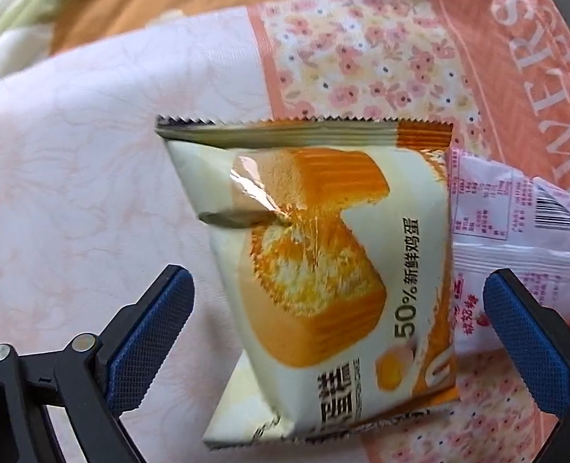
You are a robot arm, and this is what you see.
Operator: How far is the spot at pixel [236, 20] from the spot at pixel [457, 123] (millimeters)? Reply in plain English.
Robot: In the real scene, the spot at pixel [236, 20] and the spot at pixel [457, 123] are separated by 114 mm, point to point.
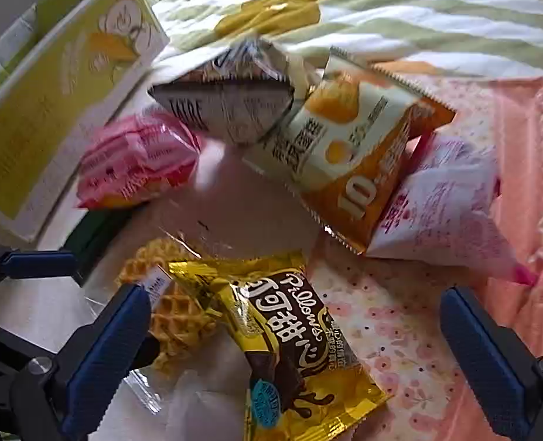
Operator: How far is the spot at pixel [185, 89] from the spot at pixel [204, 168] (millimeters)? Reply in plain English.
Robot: In the real scene, the spot at pixel [185, 89] and the spot at pixel [204, 168] are separated by 77 mm, point to point.
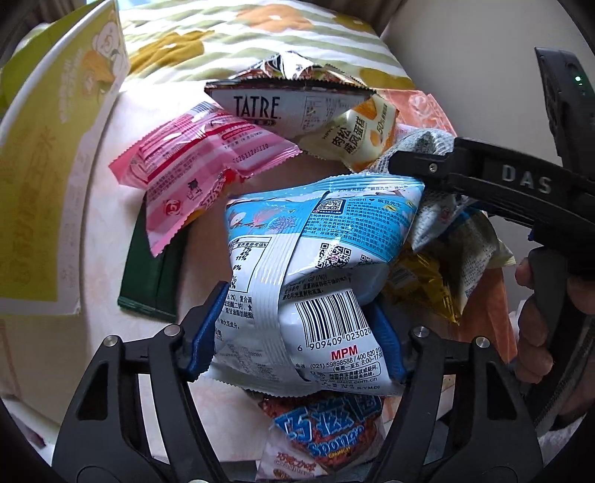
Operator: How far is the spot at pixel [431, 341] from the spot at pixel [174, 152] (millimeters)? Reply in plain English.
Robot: In the real scene, the spot at pixel [431, 341] and the spot at pixel [174, 152] are separated by 152 mm, point to point.
